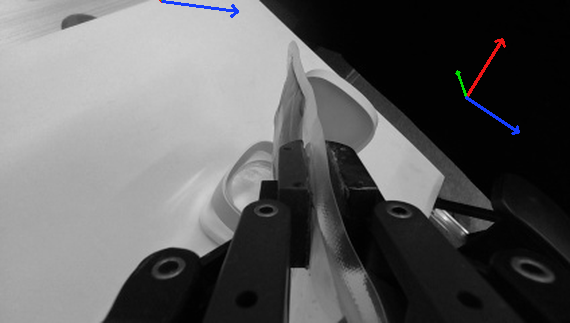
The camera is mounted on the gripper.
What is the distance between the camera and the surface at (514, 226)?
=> about 38.5 cm
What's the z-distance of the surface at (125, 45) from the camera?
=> about 35.1 cm
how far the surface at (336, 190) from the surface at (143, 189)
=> about 25.9 cm
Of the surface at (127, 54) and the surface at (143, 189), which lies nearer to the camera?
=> the surface at (143, 189)
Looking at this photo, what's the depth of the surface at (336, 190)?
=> about 8.7 cm
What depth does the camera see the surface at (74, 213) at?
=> about 25.9 cm
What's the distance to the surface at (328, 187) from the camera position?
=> about 8.7 cm
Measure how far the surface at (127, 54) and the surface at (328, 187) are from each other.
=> about 35.7 cm
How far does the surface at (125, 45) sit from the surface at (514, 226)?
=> about 54.9 cm
